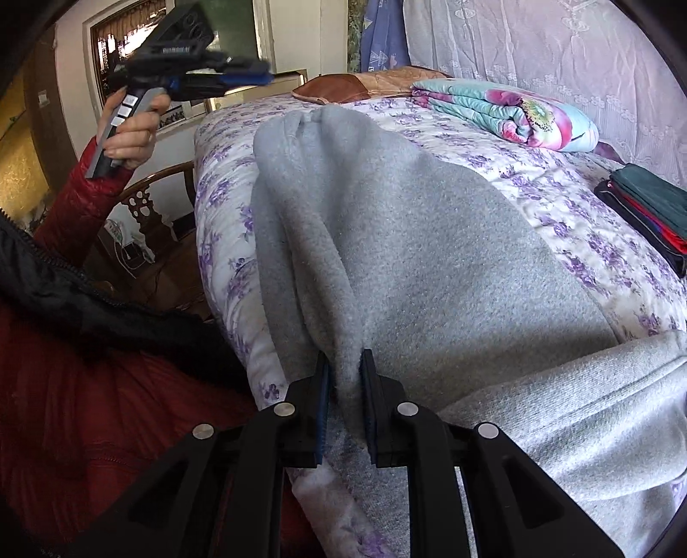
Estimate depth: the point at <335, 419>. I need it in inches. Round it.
4

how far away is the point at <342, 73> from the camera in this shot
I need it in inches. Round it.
52

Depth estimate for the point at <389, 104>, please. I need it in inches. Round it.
22

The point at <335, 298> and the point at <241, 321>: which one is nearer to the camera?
point at <335, 298>

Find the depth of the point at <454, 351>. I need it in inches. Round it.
5

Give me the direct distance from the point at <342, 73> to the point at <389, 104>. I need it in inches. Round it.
50

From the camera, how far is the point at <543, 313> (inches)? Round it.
5

